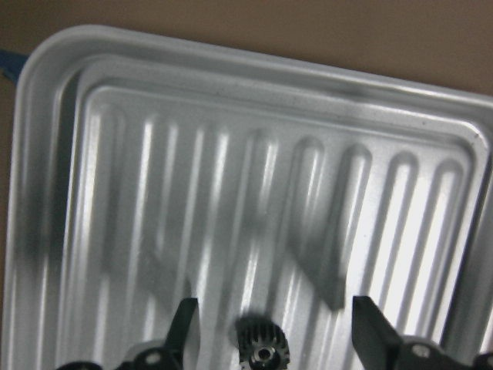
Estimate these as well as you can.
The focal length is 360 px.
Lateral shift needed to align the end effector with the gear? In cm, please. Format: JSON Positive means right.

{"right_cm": -0.6}

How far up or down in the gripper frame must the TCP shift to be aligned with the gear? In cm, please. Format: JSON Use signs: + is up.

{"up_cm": -0.7}

